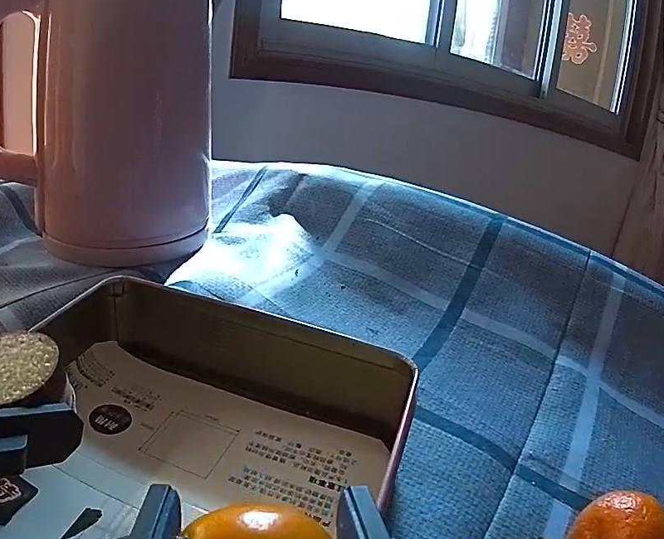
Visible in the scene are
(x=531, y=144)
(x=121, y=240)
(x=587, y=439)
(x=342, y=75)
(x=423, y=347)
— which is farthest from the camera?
(x=531, y=144)

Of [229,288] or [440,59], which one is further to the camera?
[440,59]

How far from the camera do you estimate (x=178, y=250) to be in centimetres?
36.2

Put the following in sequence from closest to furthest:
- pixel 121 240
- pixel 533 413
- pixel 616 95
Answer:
pixel 533 413, pixel 121 240, pixel 616 95

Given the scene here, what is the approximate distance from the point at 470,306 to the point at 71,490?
263mm

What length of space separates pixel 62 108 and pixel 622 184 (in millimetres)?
2252

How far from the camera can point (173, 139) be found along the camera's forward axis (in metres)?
0.339

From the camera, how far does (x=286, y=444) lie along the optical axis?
0.677ft

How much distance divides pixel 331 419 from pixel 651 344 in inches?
9.43

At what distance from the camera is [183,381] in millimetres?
232

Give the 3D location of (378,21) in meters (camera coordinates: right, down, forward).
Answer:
(0.147, -0.684, 1.283)

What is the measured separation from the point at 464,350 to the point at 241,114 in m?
0.936

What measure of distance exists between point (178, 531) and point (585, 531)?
150 mm

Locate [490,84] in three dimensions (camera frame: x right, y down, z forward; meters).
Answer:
(0.510, -0.599, 1.501)

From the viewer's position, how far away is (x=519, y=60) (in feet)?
5.227

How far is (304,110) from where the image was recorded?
117.6 cm

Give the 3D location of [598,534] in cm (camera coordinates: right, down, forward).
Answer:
(10.4, 9.0, 15.2)

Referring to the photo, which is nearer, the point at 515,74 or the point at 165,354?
the point at 165,354

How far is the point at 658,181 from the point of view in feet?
6.263

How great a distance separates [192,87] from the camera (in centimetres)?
33.7

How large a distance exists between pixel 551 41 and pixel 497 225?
1565 millimetres

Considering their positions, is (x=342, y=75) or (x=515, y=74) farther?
(x=515, y=74)

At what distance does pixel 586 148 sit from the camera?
5.815 ft
